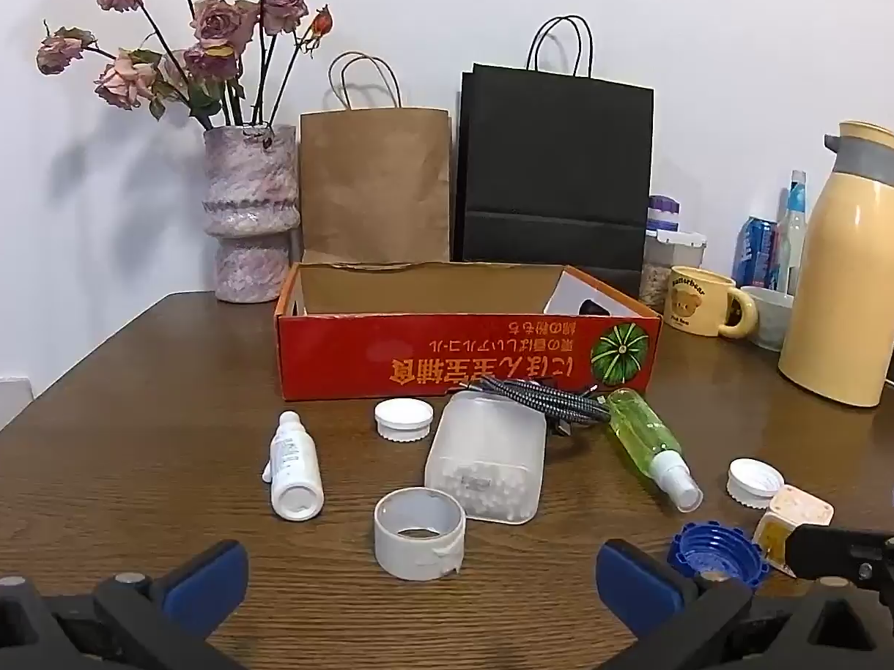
Which is further off, the open-topped red cardboard box or the black bag @ 555,170? Answer: The black bag.
How far should the jaws open to grab the translucent container? Answer: 0.062m.
In terms of depth, which comes first from the camera: the brown bag @ 376,185 or the white bottle? Answer: The white bottle.
What's the straight distance from the translucent container @ 489,460 over to the brown bag @ 376,185? Answer: 0.525m.
Checking: how far is the translucent container from my camera right now? Answer: 0.288m.
